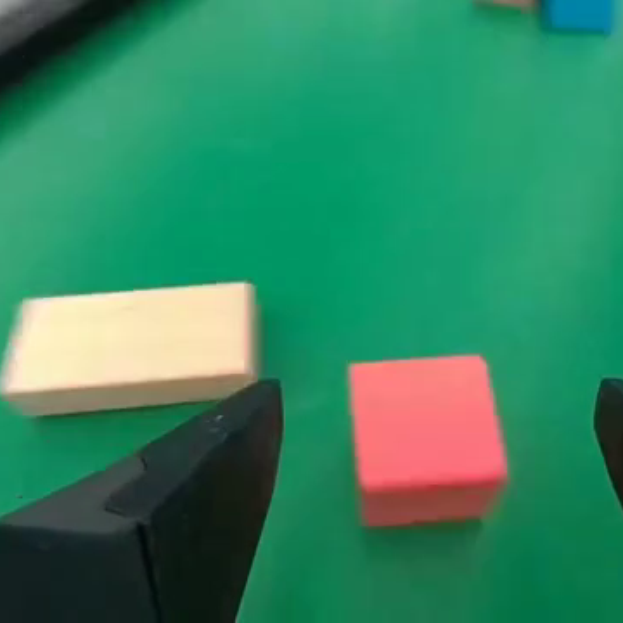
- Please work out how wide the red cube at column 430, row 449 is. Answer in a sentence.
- To fit around the red cube at column 430, row 449, the fingers should spread 31 mm.
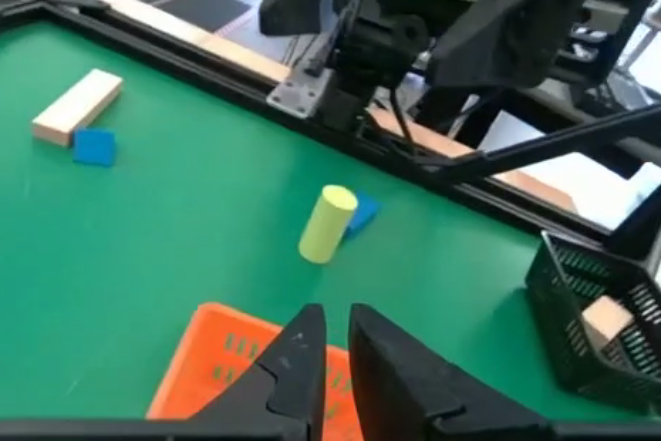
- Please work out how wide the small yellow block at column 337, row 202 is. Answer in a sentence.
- To fit around the small yellow block at column 337, row 202, the fingers should spread 28 mm.
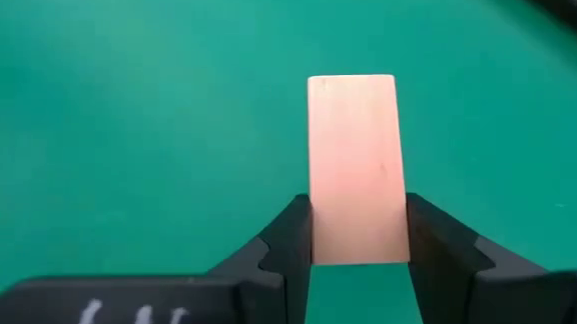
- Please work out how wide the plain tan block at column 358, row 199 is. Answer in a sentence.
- To fit around the plain tan block at column 358, row 199, the fingers should spread 28 mm.
